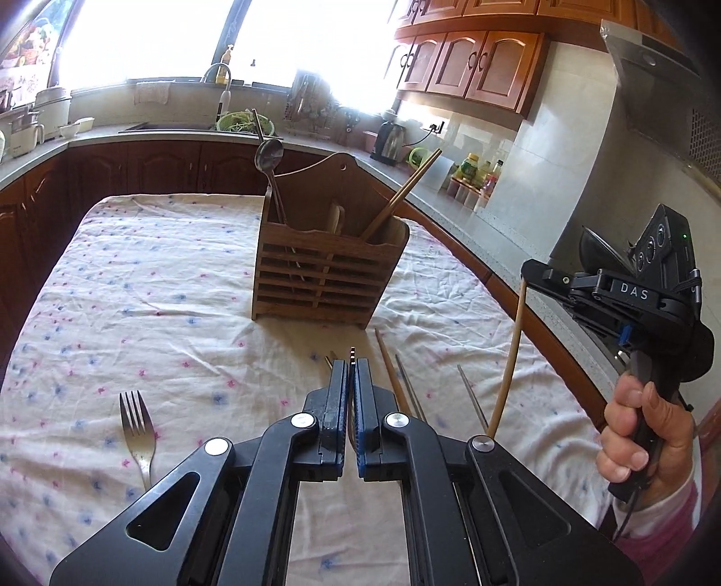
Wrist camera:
(1) Would you say the wooden utensil holder @ (326,275) sits under 200 millimeters away from the camera?
1) Yes
2) No
Solution: 2
(2) i need the depth for the flowered cloth @ (135,279)
1) 278 millimeters
2) 138 millimeters
3) 560 millimeters
4) 69 millimeters
Solution: 1
(3) How long would a straight line from the wooden utensil holder @ (326,275) to the metal spoon @ (268,155) be?
1) 135 millimeters
2) 405 millimeters
3) 234 millimeters
Solution: 1
(4) Report the depth value at the metal spoon @ (268,155).
1) 237 millimeters
2) 159 millimeters
Solution: 1
